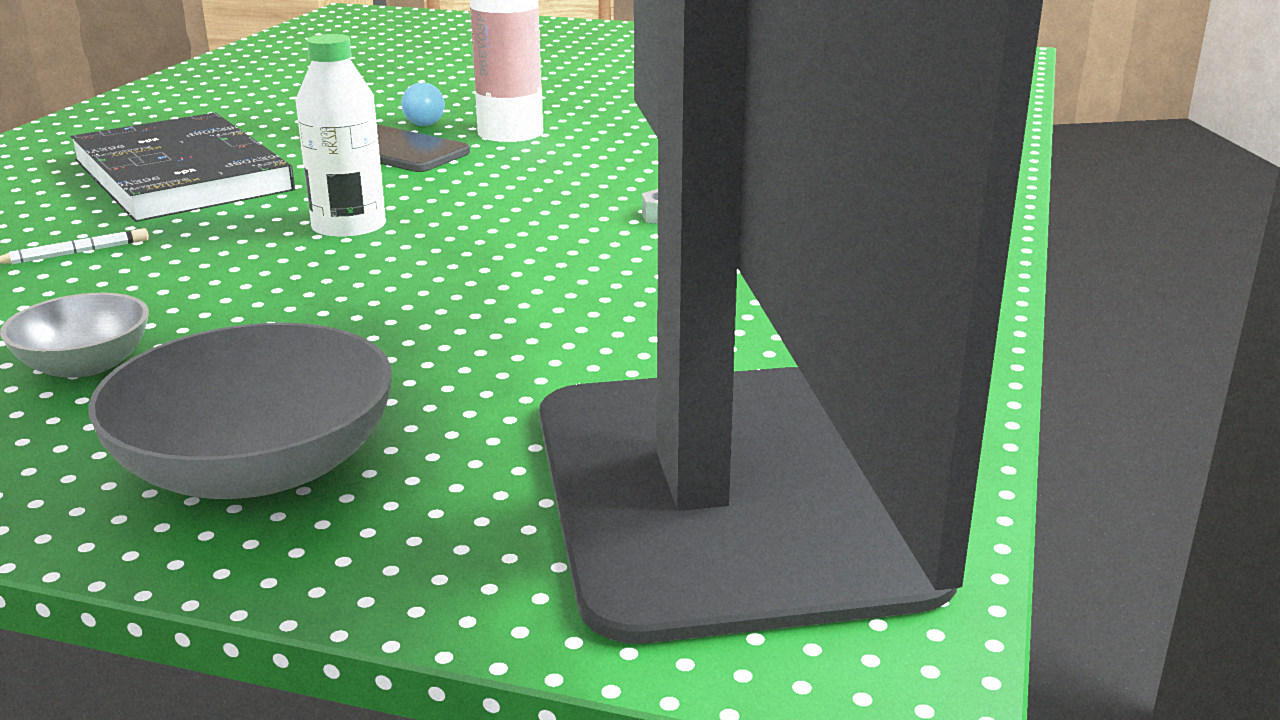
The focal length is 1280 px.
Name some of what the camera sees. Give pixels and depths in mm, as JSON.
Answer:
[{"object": "bowl", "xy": [75, 330], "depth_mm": 782}, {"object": "bottle", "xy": [339, 142], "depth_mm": 919}]

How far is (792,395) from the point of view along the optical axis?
0.707 m

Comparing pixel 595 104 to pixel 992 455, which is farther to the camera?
pixel 595 104

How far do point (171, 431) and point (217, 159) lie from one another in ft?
1.425

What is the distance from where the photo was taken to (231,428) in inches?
27.03

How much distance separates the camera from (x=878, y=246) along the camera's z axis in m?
0.379

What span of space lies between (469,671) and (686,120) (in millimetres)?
240

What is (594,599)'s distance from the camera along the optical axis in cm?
54.4

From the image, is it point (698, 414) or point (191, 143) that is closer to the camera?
point (698, 414)

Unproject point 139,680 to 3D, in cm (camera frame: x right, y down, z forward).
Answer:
(-74.6, 47.8, 191.0)

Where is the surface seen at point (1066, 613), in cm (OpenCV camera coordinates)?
(68.2, 40.5, 204.8)

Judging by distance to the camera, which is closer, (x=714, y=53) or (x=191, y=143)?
(x=714, y=53)

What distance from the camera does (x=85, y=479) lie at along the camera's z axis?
649 mm

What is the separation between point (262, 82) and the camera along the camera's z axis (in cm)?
134.7

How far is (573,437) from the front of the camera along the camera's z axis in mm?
666

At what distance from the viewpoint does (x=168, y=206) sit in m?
0.990

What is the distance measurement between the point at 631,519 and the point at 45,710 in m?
1.579

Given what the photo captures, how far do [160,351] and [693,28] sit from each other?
0.353m
